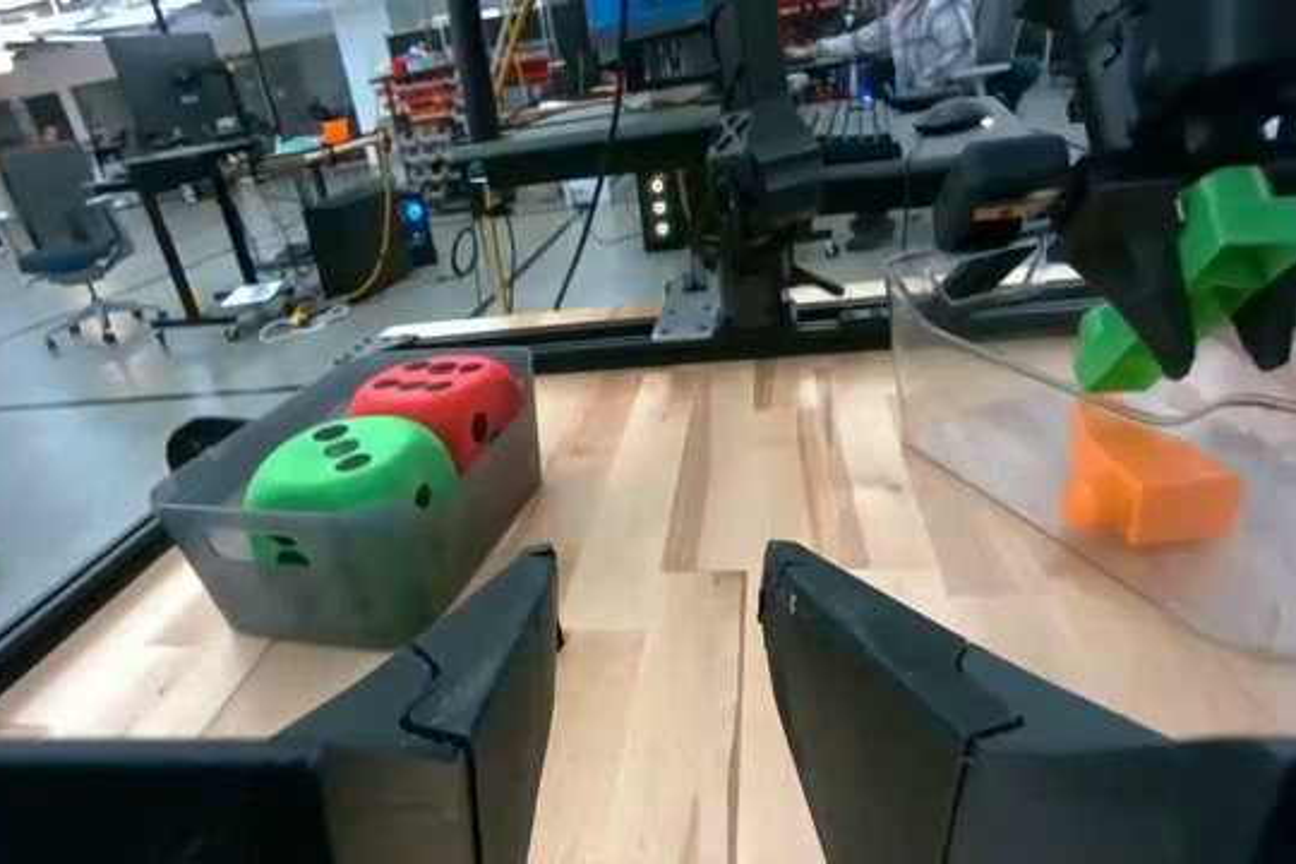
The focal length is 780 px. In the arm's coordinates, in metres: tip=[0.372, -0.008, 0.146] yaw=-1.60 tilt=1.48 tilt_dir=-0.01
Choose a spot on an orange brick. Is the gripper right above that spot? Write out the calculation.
Orange brick: pixel (1150, 476)
Where the gripper would land: below the image
Error right in the image: about 0.213 m
Error up in the image: about 0.204 m
Image right, in the arm's axes = (cos(yaw), sin(yaw)) = (cos(-1.60), sin(-1.60)) = (-0.029, -1.000)
Image up, in the arm's axes = (-sin(yaw), cos(yaw)) = (1.000, -0.029)
Move = error right * image right + error up * image up = 0.213 * (-0.029, -1.000) + 0.204 * (1.000, -0.029) = (0.198, -0.219) m
New position = tip + move = (0.372, -0.008) + (0.198, -0.219) = (0.570, -0.227) m
Length of the move = sqrt(0.198^2 + (-0.219)^2) = 0.295 m
Lined up (within 0.02 m)? 0.295 >= 0.02, so no
